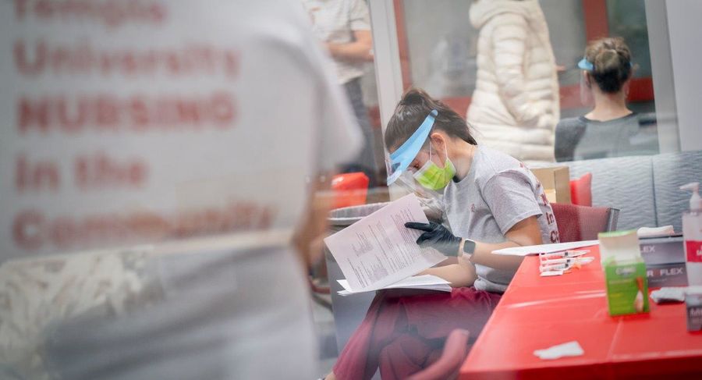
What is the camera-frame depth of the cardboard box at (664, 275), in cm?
417.2
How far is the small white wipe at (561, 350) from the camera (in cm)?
390.7
